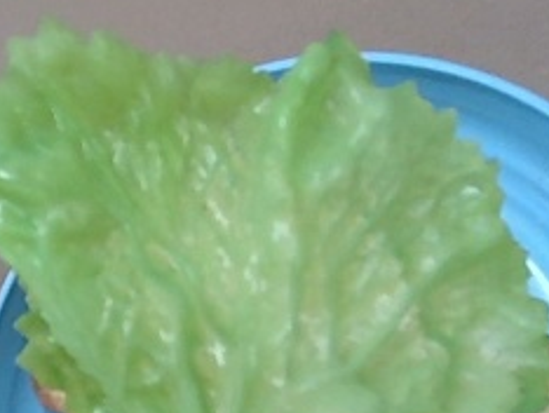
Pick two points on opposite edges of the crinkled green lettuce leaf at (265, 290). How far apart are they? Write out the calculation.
Physical span ≈ 7.5 cm
Endpoints: (58, 388), (497, 182)
Span in the image = √((497 − 58)² + (388 − 182)²) = 485 px
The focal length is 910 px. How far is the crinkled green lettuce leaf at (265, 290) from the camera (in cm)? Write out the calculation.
Distance from the camera = focal length × physical span ÷ span in the image = 910 × 7.5 ÷ 485 = 14.1 cm
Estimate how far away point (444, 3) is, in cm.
27.5
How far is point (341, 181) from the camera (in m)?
0.138
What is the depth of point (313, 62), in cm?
14.7
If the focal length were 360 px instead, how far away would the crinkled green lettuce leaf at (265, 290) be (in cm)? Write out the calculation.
Distance from the camera = focal length × physical span ÷ span in the image = 360 × 7.5 ÷ 485 = 5.6 cm
